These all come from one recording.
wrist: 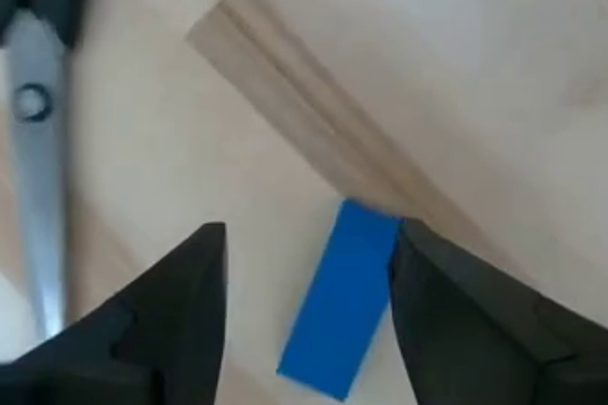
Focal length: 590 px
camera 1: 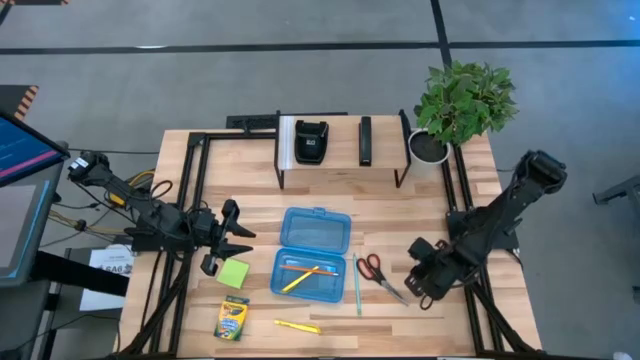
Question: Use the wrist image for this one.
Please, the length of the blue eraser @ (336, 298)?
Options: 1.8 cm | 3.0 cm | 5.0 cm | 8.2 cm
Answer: 5.0 cm

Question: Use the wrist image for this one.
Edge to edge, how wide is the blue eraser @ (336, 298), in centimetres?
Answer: 2.0 cm

